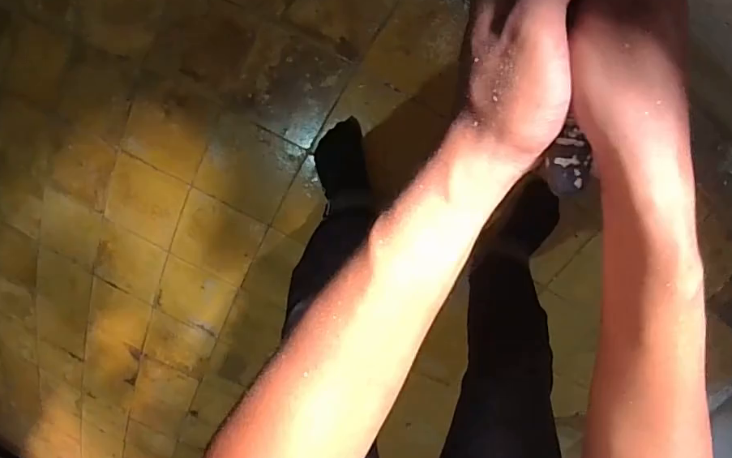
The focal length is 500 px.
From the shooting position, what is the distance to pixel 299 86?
93.4 cm

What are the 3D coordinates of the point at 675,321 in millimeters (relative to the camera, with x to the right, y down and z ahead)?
(139, 39, 191)

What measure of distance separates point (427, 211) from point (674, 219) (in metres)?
0.108

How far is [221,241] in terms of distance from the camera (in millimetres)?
1123

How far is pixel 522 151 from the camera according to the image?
0.204m

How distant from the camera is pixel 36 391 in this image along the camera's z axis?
1.544 meters

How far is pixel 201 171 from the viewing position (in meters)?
1.051

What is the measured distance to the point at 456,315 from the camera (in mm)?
1238

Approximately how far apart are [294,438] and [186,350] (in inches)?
46.65

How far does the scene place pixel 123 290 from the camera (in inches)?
48.20

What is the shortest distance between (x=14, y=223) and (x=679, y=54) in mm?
1515

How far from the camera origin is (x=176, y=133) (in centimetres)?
100.9

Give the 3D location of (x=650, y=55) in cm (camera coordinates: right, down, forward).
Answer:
(10.9, -7.3, 16.6)

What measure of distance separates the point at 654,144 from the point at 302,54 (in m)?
0.822

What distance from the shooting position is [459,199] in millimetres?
218

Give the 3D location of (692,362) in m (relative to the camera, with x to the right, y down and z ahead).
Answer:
(0.156, 0.060, 0.195)
